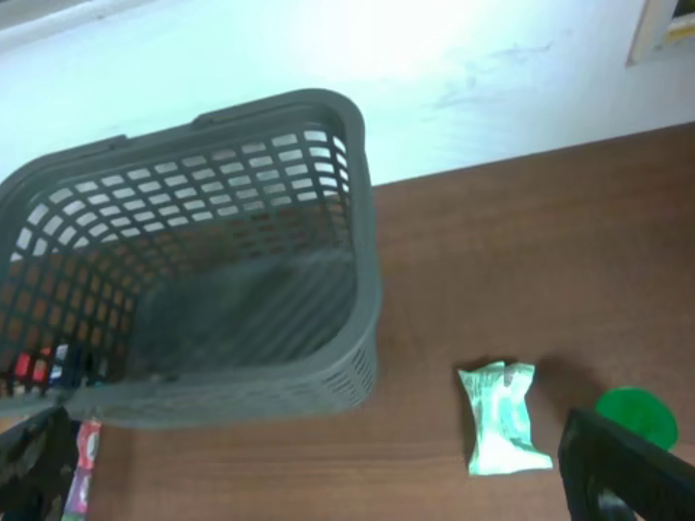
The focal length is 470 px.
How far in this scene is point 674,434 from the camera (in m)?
0.433

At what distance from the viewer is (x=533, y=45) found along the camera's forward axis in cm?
56.0

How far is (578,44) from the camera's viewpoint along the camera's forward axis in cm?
56.3

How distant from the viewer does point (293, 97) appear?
47.8 cm

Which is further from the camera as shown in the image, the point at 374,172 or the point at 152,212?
the point at 374,172

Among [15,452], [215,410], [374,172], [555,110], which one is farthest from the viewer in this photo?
[374,172]

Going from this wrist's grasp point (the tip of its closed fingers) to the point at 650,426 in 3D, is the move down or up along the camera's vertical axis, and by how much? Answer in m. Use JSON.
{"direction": "down", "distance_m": 0.116}

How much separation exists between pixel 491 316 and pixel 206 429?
0.402 m

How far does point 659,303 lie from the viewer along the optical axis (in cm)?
57.5

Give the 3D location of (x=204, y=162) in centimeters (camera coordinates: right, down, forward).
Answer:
(-16.6, -11.4, 53.7)

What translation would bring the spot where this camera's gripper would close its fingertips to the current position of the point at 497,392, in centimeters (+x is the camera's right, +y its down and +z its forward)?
(16.9, 11.0, 42.8)

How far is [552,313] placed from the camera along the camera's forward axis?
596 mm

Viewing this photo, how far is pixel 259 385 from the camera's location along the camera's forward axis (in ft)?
1.119

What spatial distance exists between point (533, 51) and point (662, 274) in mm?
314

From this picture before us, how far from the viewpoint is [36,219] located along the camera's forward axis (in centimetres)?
55.0

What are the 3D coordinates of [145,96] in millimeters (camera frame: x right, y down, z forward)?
(-256, -208, 577)

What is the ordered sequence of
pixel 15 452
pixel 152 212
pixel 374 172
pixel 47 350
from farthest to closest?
pixel 374 172, pixel 152 212, pixel 47 350, pixel 15 452

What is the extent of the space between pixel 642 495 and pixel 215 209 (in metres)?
0.587

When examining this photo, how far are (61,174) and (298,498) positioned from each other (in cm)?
47.0

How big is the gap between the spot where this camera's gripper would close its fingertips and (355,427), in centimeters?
51.0

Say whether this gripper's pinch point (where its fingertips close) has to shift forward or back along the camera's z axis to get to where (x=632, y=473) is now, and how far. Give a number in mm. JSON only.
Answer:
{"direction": "back", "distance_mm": 21}

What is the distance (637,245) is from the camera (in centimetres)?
61.8

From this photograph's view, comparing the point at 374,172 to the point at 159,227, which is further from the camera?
the point at 374,172

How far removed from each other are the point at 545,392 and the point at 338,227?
1.067ft

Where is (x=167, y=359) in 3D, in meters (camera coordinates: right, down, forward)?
(-0.255, 0.140, 0.649)

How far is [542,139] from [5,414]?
722 millimetres

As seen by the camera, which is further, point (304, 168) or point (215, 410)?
point (304, 168)
